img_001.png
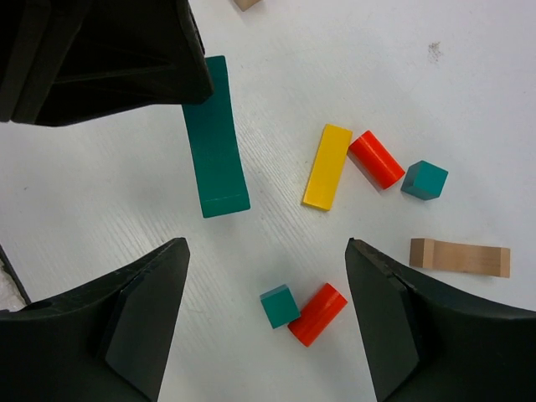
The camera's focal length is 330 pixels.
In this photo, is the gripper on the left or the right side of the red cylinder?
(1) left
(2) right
1
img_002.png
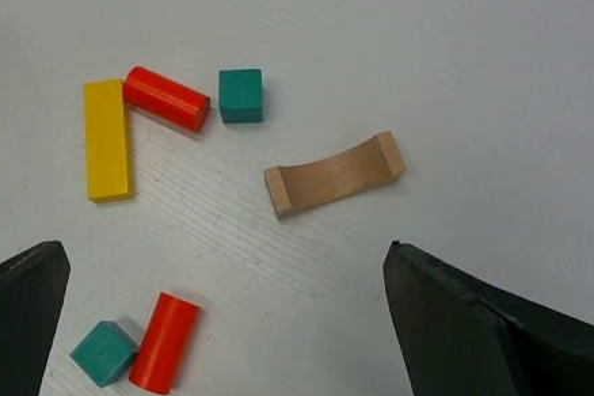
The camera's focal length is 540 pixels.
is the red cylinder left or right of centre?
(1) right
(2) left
2
